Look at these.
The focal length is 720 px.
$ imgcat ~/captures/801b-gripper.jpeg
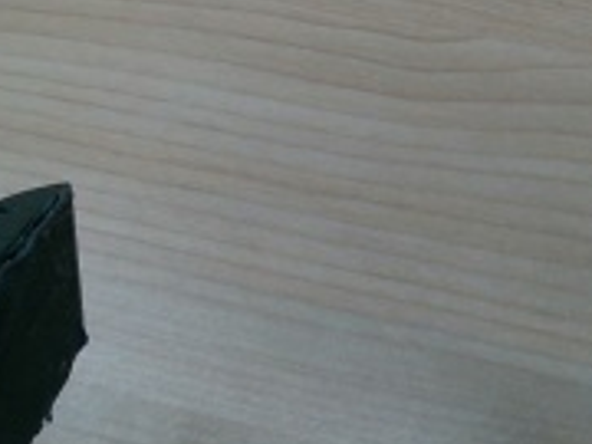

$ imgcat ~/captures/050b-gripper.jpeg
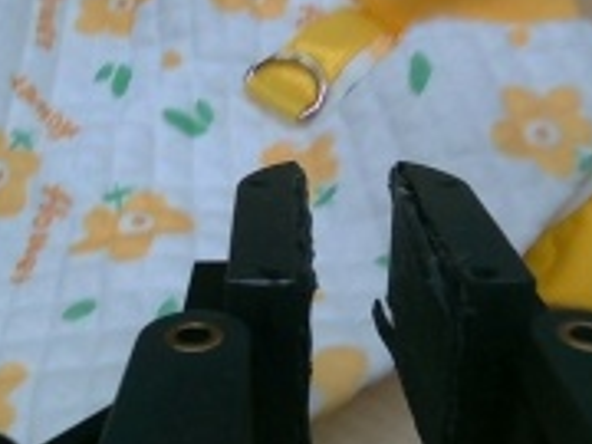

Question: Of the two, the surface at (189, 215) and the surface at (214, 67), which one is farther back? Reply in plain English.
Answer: The farther one is the surface at (214, 67).

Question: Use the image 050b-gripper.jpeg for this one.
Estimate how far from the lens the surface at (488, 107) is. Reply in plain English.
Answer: The depth is 18.9 centimetres.

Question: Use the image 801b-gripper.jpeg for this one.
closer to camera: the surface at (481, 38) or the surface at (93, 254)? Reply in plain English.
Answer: The surface at (93, 254) is closer.

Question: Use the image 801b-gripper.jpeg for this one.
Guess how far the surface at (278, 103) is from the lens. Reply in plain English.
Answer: The camera is 16.4 centimetres from the surface at (278, 103).

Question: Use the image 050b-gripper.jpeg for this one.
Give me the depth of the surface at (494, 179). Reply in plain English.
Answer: 17.9 centimetres.

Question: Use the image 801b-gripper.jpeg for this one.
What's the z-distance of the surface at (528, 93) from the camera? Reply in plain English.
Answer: Estimated at 16.0 centimetres.

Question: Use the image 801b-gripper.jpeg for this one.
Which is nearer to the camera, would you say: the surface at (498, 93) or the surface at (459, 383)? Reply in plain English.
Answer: That's the surface at (459, 383).

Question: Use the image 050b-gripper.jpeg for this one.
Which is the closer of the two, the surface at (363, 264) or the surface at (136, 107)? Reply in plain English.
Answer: Should be the surface at (363, 264).

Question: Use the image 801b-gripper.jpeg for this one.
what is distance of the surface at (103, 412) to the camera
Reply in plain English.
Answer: 13.0 centimetres, roughly.

